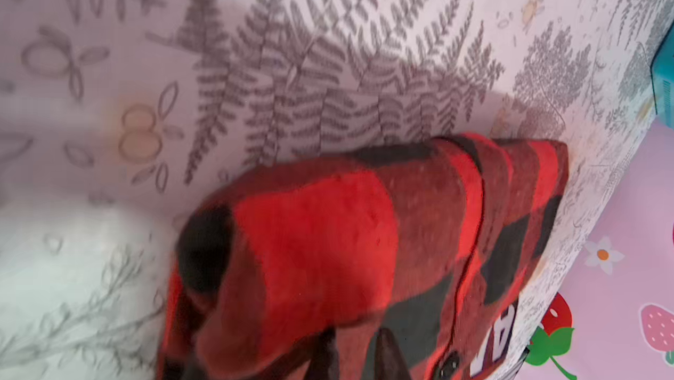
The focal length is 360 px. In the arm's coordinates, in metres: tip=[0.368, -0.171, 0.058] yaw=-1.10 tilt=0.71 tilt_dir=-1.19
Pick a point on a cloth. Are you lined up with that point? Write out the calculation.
Cloth: at (400, 237)
Where the gripper would land, going straight down: (349, 337)
Error right in the picture: about 0.021 m
Error up in the picture: about 0.017 m
Picture right, in the arm's axes = (cos(yaw), sin(yaw)) = (cos(-1.10), sin(-1.10)) = (0.454, -0.891)
Picture up, in the arm's axes = (-sin(yaw), cos(yaw)) = (0.891, 0.454)
Move = error right * picture right + error up * picture up = 0.021 * (0.454, -0.891) + 0.017 * (0.891, 0.454) = (0.025, -0.011) m
Target = tip + move = (0.368, -0.171) + (0.025, -0.011) = (0.393, -0.182) m
Distance to move = sqrt(0.025^2 + (-0.011)^2) = 0.027 m
Lined up (within 0.02 m)? 0.027 >= 0.02, so no
